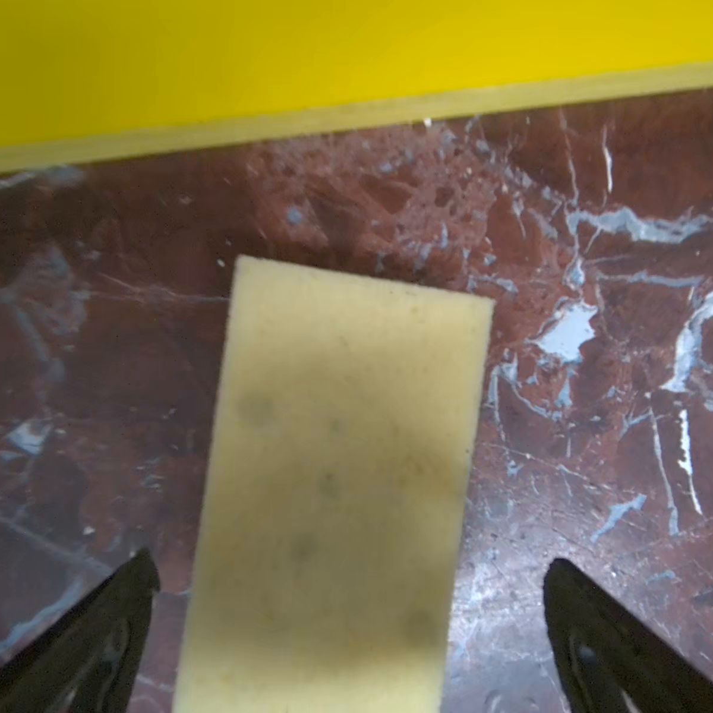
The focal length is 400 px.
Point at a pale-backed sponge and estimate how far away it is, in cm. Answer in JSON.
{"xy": [346, 419], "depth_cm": 10.5}
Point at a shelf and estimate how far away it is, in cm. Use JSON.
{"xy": [148, 75], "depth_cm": 11.7}
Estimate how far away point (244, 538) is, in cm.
10.4
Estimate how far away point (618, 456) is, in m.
0.13
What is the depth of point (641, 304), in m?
0.13
